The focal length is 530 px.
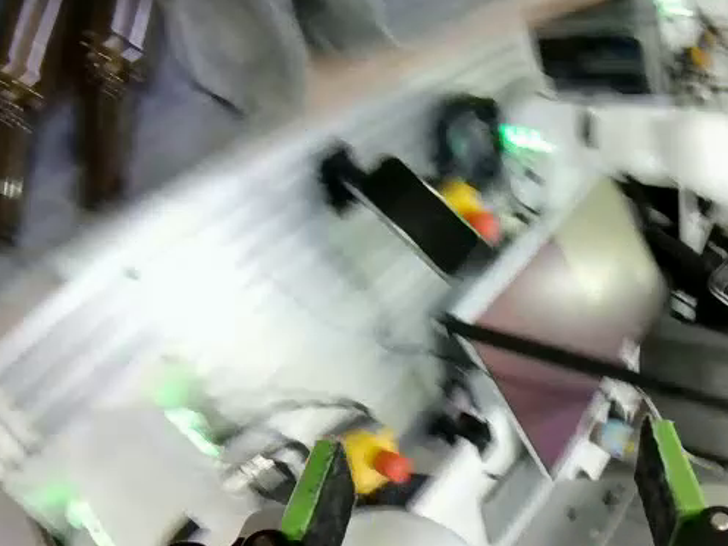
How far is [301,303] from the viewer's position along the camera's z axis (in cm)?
64.4

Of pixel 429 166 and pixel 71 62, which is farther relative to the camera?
pixel 429 166

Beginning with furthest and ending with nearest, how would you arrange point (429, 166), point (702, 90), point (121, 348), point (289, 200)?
point (702, 90), point (429, 166), point (289, 200), point (121, 348)

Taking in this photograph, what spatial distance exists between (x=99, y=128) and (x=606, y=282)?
994 mm

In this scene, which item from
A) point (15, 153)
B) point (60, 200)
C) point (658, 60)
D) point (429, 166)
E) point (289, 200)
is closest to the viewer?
point (15, 153)

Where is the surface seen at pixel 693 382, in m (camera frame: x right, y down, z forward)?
(2.052, 0.667, 2.834)

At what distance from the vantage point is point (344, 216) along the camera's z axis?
0.67 m

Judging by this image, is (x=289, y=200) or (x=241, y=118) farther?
(x=289, y=200)

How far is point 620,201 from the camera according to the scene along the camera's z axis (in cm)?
109.0

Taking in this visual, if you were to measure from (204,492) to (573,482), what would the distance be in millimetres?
853

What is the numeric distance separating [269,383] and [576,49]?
2.12 m

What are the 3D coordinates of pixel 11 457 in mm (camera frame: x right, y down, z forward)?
(-348, 172, 417)

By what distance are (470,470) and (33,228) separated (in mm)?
689

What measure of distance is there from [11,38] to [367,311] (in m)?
0.56

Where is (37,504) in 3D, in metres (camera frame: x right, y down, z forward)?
(-0.332, 0.224, 0.428)

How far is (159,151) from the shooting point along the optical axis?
34.9cm

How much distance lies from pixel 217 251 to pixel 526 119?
22.24 inches

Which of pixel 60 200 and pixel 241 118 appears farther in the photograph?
pixel 241 118

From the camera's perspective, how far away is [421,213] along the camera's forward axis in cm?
59.4

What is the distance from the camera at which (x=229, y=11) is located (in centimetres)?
34.0

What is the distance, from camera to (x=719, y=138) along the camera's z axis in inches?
24.06

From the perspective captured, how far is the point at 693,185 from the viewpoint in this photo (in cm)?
67.0

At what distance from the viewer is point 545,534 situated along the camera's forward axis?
3.018 feet
